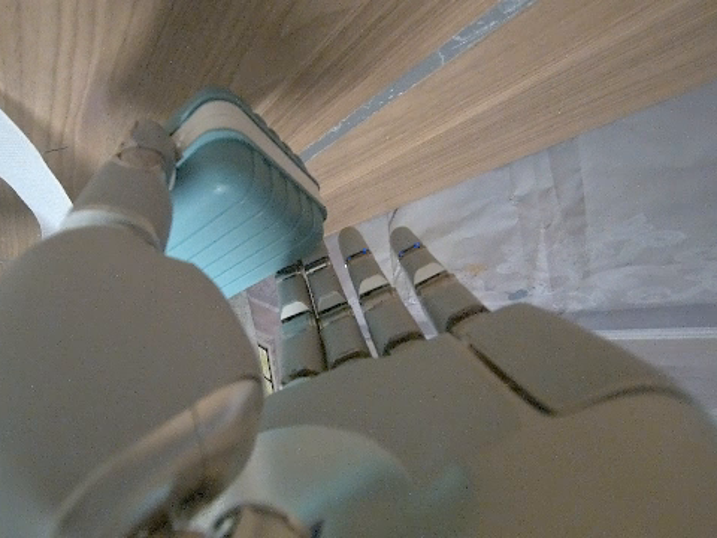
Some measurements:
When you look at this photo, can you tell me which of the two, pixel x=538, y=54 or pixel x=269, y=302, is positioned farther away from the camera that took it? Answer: pixel x=269, y=302
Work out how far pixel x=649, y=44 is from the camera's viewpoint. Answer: 28.0 cm
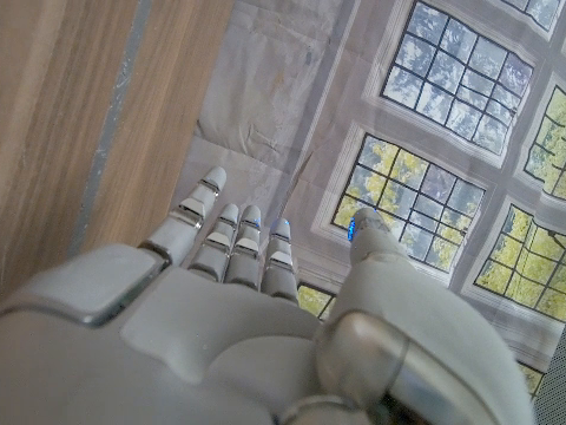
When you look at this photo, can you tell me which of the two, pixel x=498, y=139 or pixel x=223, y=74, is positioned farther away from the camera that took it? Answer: pixel x=498, y=139
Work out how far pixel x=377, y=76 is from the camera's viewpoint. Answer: 49.4 cm
